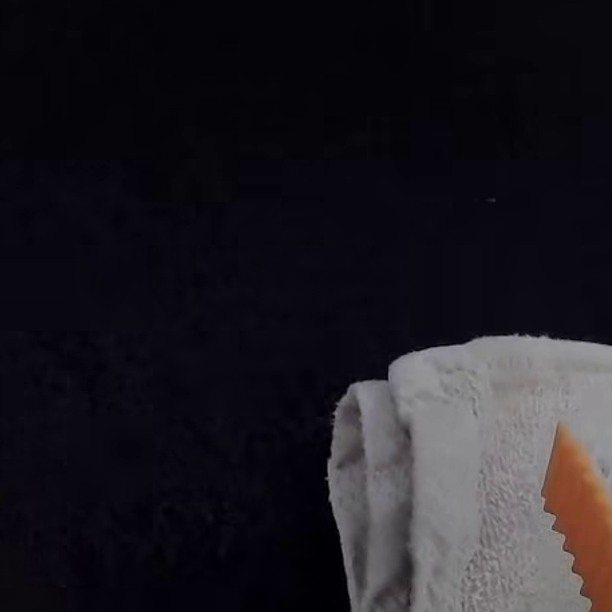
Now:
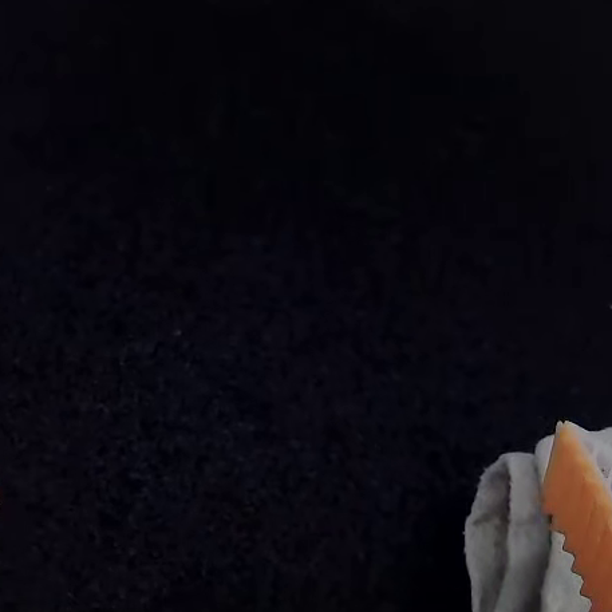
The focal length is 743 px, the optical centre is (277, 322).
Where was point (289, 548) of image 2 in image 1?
[127, 515]
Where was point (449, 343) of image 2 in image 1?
[294, 263]
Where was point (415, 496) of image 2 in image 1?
[266, 441]
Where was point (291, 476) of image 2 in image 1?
[121, 433]
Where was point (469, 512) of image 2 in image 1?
[329, 453]
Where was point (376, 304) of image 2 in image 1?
[208, 230]
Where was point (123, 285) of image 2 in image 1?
out of view
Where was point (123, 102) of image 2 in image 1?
out of view
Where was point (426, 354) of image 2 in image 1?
[268, 278]
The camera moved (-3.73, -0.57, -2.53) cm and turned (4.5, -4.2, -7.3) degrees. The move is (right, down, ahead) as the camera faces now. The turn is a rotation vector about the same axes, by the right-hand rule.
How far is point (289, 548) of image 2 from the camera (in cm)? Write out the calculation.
Same point in image 1: (127, 515)
Lens distortion: too large to triangulate
Depth ≈ 21.3 cm
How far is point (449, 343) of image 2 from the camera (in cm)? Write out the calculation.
Same point in image 1: (294, 263)
Lens distortion: small
With the camera's turn undone = (294, 263) rotated by (-4.5, 4.2, 7.3) degrees = (352, 327)
Disparity in x = 352 − 449 = -97 px
Pixels from centre = 352 − 277 = 75 px
Depth = (focal length × move right − pixels from centre × move ahead) ÷ disparity = (743 × (-3.73) − 75 × (-2.53)) ÷ (-97) = (-2771.39 − (-189.75)) ÷ (-97) = -2581.64 ÷ (-97) = 26.6 cm
